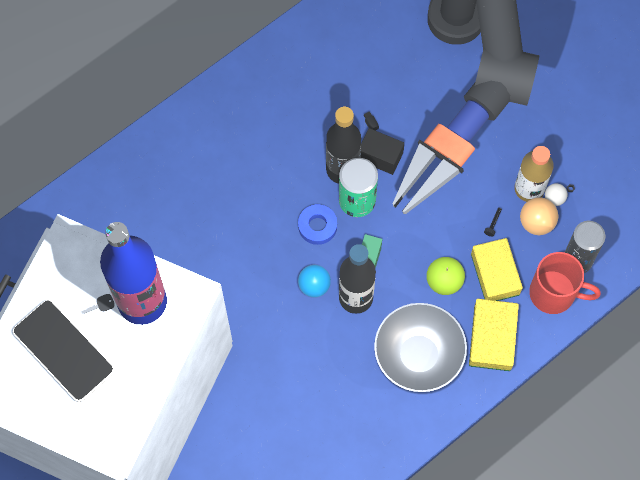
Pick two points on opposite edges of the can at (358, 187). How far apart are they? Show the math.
Real size ≈ 6.3 cm
Edge pixels: (339, 187), (376, 187)
Apparent size = 376 − 339 = 37 px
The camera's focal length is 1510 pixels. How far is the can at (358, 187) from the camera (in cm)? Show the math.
Distance from the camera = focal length × real size ÷ apparent size = 1510 × 6.3 ÷ 37 = 257.1 cm
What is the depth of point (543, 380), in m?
3.391
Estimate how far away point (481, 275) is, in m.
2.596
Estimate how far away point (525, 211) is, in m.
2.621
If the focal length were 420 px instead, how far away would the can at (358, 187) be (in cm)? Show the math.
Distance from the camera = focal length × real size ÷ apparent size = 420 × 6.3 ÷ 37 = 71.5 cm
